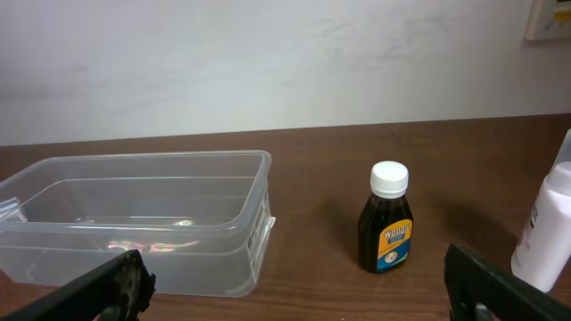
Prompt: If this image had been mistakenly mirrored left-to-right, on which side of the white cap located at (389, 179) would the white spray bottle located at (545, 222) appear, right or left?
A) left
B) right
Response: A

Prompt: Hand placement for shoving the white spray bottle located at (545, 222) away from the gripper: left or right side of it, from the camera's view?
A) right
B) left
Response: B

